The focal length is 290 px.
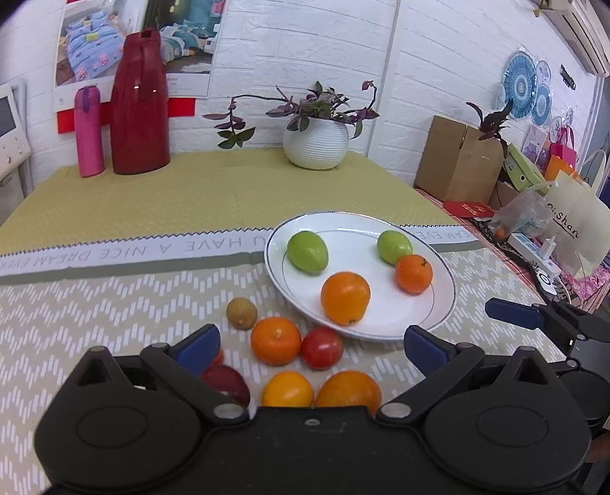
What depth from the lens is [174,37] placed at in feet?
1.36

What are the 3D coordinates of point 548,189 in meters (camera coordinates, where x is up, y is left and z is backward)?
(0.187, -0.619, -0.537)

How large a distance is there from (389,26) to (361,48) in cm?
11.5

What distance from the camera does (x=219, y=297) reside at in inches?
10.04

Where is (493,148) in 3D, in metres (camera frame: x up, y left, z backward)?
(0.356, -0.573, -0.714)

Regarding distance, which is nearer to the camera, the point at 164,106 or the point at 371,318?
the point at 371,318

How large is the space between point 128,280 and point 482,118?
957mm

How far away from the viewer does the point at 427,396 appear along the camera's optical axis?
6.2 centimetres

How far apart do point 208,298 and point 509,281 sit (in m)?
0.41

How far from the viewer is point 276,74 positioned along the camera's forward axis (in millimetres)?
564

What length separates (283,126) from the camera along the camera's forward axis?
654 millimetres

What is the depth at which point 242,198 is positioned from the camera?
42.6cm

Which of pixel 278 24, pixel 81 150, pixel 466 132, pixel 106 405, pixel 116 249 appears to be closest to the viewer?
pixel 106 405

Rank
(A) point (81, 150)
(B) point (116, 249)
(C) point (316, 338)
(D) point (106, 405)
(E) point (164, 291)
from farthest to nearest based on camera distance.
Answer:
(A) point (81, 150) → (B) point (116, 249) → (E) point (164, 291) → (C) point (316, 338) → (D) point (106, 405)

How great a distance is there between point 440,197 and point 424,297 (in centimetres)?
62.0

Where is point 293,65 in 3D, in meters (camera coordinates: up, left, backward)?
(0.468, 0.047, -0.560)

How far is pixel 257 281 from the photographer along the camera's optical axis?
28.1 cm

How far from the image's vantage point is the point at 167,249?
0.975ft

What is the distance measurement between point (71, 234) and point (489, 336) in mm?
546

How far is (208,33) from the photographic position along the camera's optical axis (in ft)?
1.44

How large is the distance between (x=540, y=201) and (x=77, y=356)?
2.977ft

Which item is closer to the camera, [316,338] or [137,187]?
[316,338]

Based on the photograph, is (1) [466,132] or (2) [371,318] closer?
(2) [371,318]
